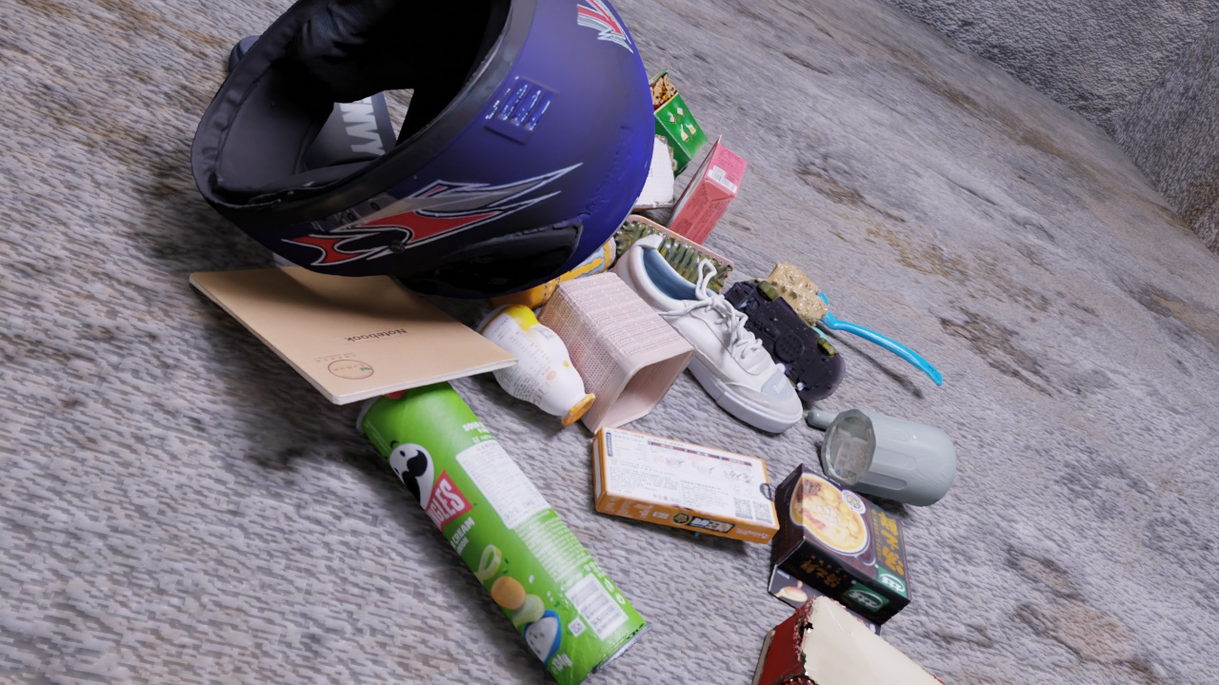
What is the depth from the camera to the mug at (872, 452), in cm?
88.4
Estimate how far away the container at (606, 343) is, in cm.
76.1
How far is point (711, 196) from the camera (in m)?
0.989
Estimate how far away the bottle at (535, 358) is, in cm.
71.7
